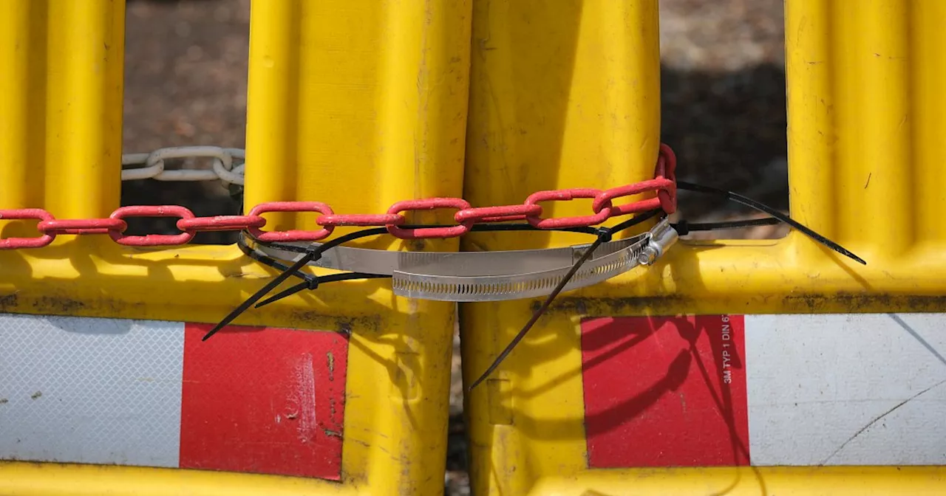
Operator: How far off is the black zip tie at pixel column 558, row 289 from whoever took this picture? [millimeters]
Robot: roughly 743 mm
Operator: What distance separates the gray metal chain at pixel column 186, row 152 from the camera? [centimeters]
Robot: roughly 83.4 cm
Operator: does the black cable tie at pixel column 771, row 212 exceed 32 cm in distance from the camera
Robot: yes
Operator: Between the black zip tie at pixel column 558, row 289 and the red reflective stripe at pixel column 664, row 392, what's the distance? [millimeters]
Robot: roughly 101 mm
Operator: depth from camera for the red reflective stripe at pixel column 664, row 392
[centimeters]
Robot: roughly 78.0 cm
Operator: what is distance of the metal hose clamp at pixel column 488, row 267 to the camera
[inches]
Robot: roughly 29.4 in
